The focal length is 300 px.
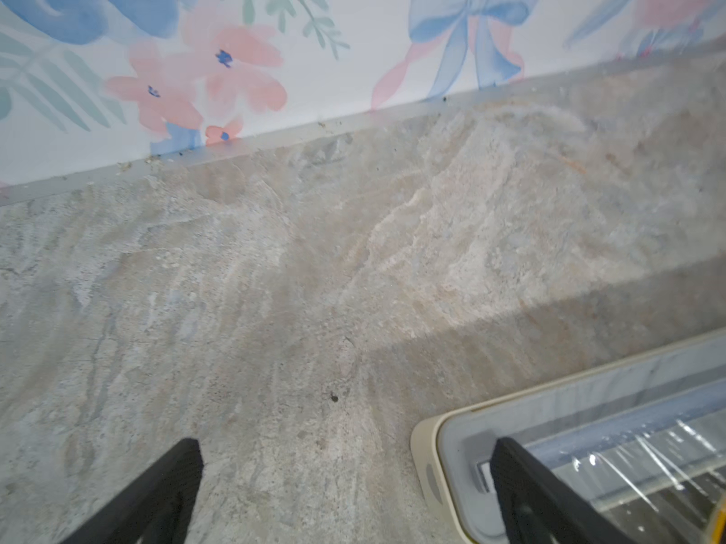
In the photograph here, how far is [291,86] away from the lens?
11.58 inches

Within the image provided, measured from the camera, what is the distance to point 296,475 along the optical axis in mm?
180

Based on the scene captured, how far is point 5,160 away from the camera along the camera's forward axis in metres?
0.250

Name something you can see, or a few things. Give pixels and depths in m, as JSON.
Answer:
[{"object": "flowered back wall", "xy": [202, 71], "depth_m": 0.255}]

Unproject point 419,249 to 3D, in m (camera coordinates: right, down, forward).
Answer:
(0.045, -0.017, 0.253)

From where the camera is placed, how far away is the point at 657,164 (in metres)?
0.320

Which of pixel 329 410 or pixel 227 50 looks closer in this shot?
pixel 329 410

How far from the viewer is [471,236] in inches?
10.35

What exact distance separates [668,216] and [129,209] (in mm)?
480

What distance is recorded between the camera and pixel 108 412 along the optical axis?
7.39 inches

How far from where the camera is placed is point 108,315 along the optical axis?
214mm

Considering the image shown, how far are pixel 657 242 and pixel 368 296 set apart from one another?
0.842 ft

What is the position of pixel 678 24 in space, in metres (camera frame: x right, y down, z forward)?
(0.398, -0.294, 0.413)

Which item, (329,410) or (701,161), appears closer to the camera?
(329,410)

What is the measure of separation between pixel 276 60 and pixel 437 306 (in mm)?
244

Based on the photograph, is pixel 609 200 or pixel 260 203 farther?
pixel 609 200

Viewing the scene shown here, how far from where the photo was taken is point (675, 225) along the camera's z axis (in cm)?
28.7

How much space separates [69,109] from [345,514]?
35.2cm
